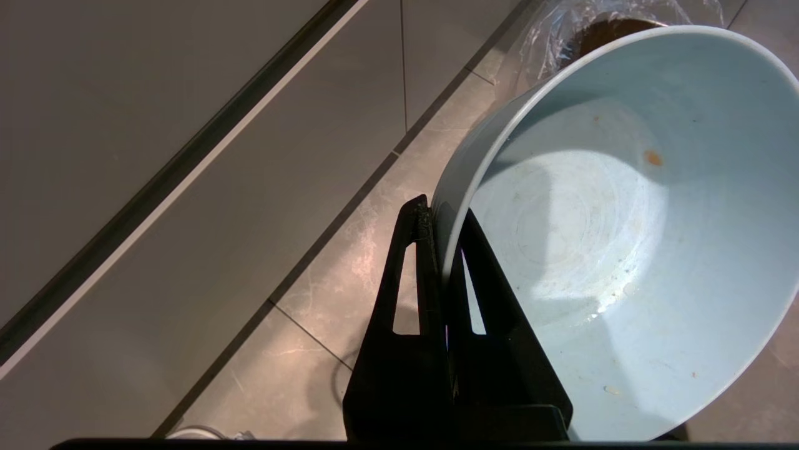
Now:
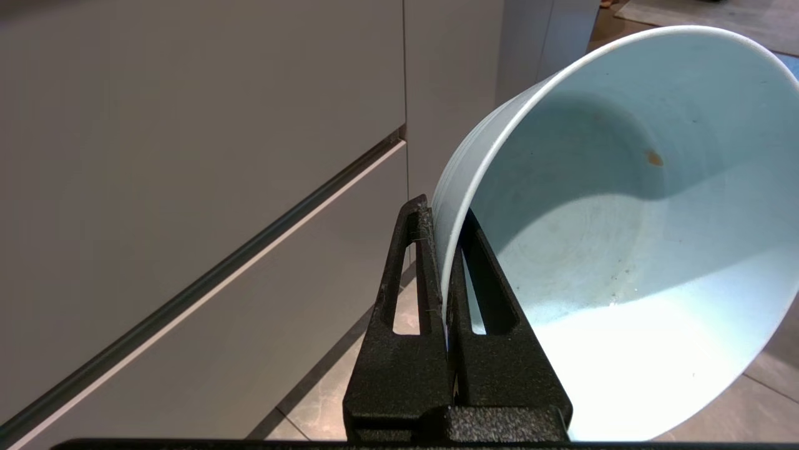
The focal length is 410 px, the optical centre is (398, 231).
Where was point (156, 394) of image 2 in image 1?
[92, 359]
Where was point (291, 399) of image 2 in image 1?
[280, 289]
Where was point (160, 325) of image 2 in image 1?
[61, 296]
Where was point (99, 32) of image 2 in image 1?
out of view
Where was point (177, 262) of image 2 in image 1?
[40, 231]
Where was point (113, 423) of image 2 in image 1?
[43, 403]
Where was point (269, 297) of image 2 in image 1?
[220, 221]
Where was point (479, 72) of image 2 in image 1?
out of view
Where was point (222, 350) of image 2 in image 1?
[171, 291]
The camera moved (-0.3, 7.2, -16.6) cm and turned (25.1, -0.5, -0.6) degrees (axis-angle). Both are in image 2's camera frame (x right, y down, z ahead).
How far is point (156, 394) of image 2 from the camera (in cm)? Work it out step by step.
Match in image 1: (92, 359)
Lens distortion: small
With the camera's turn undone = (92, 359) rotated by (-25.1, 0.5, 0.6) degrees = (8, 599)
Shift in y = 599 − 394 = 205 px
Pixels from centre = 599 − 231 = 368 px
Depth = (focal length × move down − pixels from centre × move ahead) ÷ shift = (410 × 7.2 − 368 × (-16.6)) ÷ 205 = (2952 − (-6108.8)) ÷ 205 = 9060.8 ÷ 205 = 44.2 cm
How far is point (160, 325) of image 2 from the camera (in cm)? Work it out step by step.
Match in image 1: (61, 296)
Lens distortion: small
With the camera's turn undone = (61, 296) rotated by (-25.1, 0.5, 0.6) degrees = (2, 503)
Shift in y = 503 − 325 = 178 px
Pixels from centre = 503 − 231 = 272 px
Depth = (focal length × move down − pixels from centre × move ahead) ÷ shift = (410 × 7.2 − 272 × (-16.6)) ÷ 178 = (2952 − (-4515.2)) ÷ 178 = 7467.2 ÷ 178 = 42.0 cm
